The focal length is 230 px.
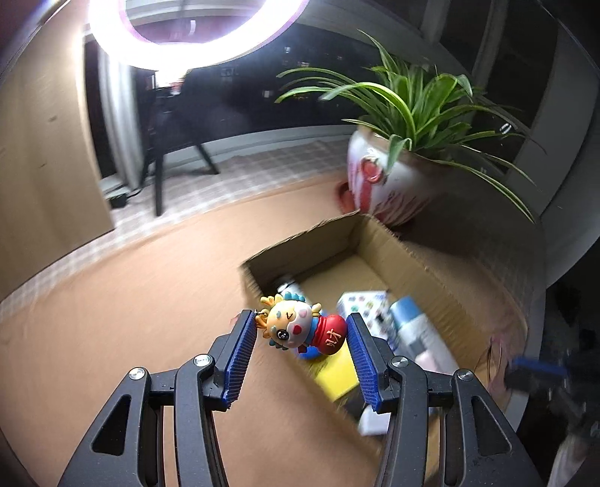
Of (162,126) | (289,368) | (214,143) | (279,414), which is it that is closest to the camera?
(279,414)

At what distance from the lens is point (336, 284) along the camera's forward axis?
274 millimetres

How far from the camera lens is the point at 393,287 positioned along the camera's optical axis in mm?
276

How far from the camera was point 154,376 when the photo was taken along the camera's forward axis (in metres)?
0.066

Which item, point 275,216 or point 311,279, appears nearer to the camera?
point 311,279

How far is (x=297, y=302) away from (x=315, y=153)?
1.554 ft

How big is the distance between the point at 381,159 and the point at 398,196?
0.179 ft

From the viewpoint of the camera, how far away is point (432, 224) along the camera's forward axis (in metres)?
0.403

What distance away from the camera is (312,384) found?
16.7 centimetres

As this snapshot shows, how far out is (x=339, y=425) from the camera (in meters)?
0.175

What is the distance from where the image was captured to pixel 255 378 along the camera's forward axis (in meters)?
0.196

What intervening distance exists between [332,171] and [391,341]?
0.369m

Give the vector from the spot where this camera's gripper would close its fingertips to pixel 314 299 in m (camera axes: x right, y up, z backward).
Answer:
(0.015, -0.014, -0.125)

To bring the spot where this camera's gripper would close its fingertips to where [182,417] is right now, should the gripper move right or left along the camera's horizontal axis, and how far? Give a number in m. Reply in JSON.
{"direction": "left", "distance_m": 0.033}

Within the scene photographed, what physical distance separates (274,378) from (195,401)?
0.164m

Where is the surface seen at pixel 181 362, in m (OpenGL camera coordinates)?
(-0.119, -0.107, -0.190)

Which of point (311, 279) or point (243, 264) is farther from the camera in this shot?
point (311, 279)

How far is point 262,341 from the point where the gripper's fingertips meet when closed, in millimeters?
113

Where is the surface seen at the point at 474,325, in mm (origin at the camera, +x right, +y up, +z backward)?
(192, -78, -196)

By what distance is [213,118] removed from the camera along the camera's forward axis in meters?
0.404

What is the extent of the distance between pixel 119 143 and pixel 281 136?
378 mm

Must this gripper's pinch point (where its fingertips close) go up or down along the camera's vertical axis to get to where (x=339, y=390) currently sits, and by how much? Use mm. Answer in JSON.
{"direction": "down", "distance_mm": 85}

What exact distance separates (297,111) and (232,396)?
614 millimetres

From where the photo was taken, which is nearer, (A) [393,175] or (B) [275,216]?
(A) [393,175]

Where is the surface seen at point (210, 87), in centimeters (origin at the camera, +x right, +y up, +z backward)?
(-18.2, 33.7, -34.7)

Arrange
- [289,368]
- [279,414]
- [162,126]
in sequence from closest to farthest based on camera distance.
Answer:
[279,414], [289,368], [162,126]

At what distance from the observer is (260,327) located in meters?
0.116
